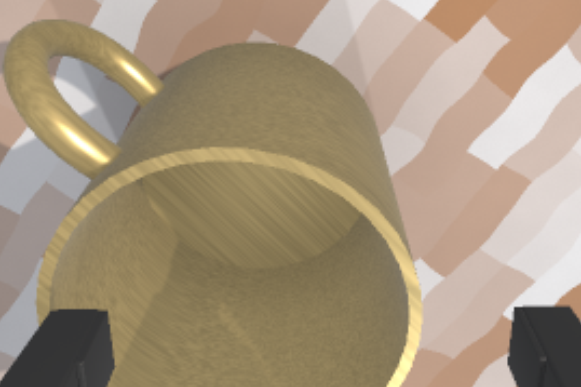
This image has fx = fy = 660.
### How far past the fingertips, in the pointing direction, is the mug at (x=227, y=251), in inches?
Approximately 4.2 in.

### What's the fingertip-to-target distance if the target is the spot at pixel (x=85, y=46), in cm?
Approximately 10.6 cm.

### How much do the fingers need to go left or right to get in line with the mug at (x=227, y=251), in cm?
3.1 cm left.

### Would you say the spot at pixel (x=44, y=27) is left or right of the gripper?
Left.

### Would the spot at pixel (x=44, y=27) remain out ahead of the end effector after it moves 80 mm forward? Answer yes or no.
No.

